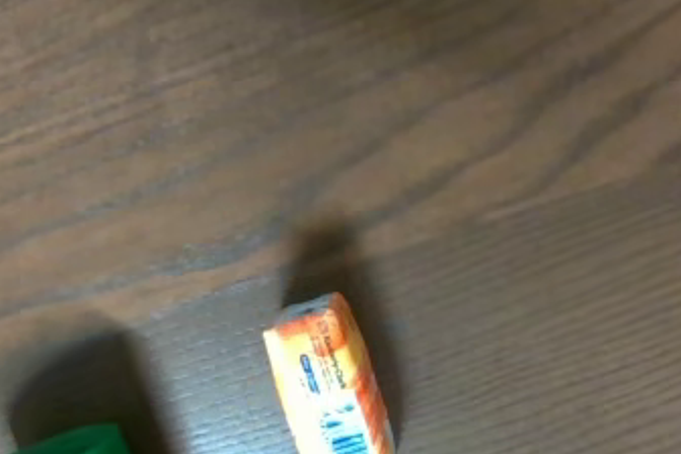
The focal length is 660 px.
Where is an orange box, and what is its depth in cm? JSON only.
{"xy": [323, 369], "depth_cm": 20.6}
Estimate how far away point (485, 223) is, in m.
0.250
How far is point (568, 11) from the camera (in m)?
0.239
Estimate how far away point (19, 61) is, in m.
0.255
